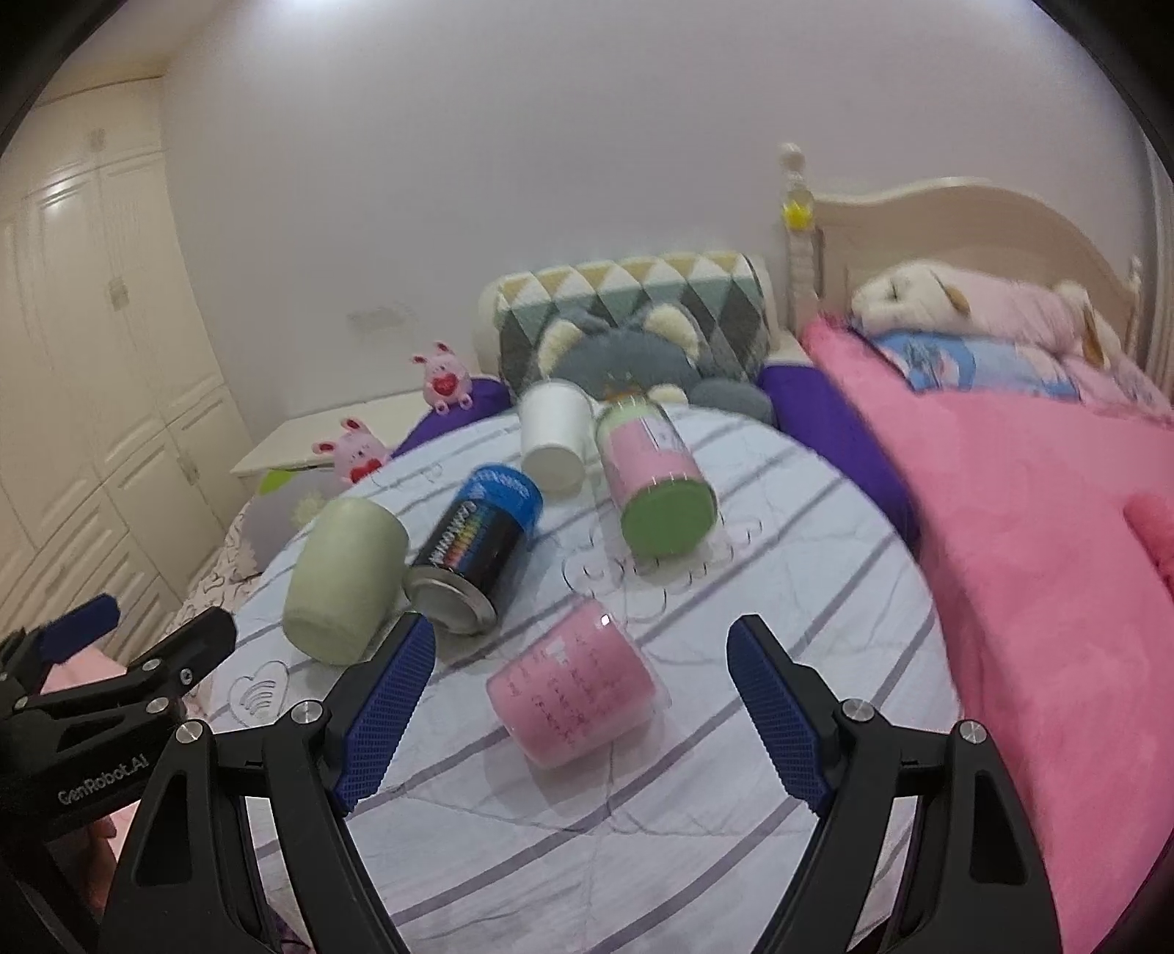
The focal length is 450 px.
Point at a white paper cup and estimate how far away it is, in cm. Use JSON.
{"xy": [556, 409], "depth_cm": 39.3}
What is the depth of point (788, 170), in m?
0.813
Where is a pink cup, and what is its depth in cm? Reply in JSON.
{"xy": [580, 687], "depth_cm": 17.8}
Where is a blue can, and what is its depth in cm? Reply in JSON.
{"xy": [462, 577], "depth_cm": 24.8}
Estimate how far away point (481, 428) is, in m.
0.525
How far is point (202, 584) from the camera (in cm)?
105.4
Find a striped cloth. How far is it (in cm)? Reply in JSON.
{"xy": [670, 839], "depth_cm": 15.5}
